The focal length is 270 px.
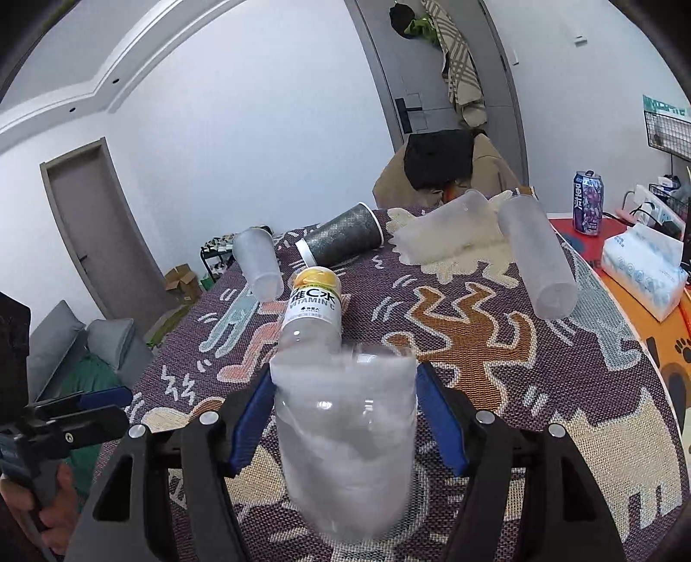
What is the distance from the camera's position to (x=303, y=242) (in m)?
0.434

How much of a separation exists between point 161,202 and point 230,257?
1003 mm

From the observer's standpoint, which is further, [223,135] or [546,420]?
[223,135]

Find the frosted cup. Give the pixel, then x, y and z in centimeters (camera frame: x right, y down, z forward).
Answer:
[345, 449], at (0.0, 6.0, 9.2)

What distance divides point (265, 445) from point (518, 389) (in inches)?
9.06

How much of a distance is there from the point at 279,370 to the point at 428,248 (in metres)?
0.328

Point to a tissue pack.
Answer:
(643, 267)

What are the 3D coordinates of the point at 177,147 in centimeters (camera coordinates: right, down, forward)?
(-141.1, -125.3, 164.1)

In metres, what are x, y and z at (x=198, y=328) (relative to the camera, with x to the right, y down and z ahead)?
(-0.248, 0.054, 0.397)

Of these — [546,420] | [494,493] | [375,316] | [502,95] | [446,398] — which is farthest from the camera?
[502,95]

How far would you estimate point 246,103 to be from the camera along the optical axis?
1.411 meters

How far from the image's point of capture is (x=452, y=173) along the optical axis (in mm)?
816

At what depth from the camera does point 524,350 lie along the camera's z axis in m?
0.211

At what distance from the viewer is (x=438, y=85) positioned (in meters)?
1.169

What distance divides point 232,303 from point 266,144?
1.607 m

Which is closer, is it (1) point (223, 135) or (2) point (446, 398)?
(2) point (446, 398)

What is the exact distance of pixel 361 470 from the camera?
89 millimetres

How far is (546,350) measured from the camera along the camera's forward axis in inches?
7.86

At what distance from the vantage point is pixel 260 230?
0.499 metres
